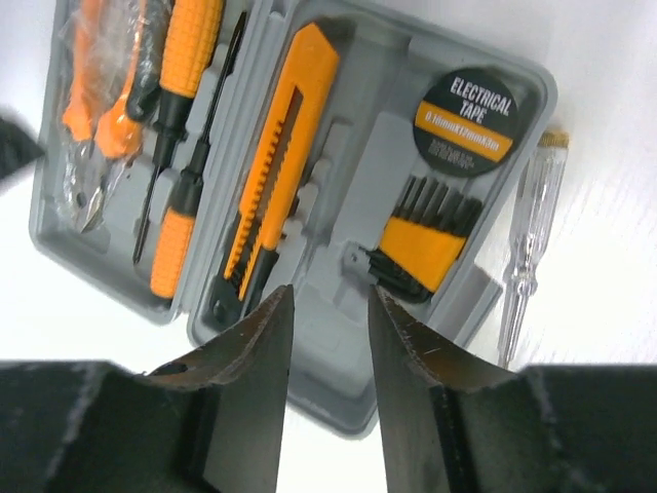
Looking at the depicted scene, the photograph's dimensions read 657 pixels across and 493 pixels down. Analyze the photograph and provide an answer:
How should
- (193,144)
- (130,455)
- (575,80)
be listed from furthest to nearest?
(193,144) → (575,80) → (130,455)

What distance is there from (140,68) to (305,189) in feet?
0.366

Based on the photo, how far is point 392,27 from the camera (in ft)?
0.591

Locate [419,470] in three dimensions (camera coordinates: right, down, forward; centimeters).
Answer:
(1.6, 3.8, 6.4)

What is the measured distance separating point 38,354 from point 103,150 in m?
0.200

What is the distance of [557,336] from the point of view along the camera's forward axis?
0.604 ft

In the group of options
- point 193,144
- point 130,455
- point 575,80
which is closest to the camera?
point 130,455

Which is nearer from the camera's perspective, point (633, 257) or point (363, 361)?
point (633, 257)

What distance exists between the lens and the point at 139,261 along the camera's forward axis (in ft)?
0.796

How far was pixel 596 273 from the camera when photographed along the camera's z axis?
0.571 feet

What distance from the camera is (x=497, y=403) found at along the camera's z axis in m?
0.037

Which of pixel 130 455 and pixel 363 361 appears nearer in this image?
pixel 130 455

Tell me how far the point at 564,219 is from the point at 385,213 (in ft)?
0.265

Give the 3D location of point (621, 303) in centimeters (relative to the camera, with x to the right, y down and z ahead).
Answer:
(13.4, 2.8, 17.3)

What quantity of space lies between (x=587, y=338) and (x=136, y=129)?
10.11 inches

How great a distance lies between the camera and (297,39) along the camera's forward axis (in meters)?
0.177

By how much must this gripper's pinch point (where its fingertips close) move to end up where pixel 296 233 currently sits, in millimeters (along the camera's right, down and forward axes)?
(-15, -22, 54)

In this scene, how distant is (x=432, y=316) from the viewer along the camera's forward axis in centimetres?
19.1

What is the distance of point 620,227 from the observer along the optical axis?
167 mm

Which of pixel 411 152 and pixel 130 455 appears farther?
pixel 411 152

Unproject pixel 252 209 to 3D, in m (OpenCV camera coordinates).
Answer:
(-0.039, -0.018, 0.203)

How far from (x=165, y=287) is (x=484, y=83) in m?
0.201

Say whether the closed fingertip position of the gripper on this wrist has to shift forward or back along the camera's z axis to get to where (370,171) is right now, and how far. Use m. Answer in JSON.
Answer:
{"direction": "forward", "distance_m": 0.034}

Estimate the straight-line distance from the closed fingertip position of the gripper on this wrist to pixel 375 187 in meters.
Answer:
0.060

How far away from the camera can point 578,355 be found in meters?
0.183

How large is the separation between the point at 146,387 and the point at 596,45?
200 mm

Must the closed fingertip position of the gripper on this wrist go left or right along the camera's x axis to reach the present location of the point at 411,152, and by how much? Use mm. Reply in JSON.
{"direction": "right", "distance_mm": 39}
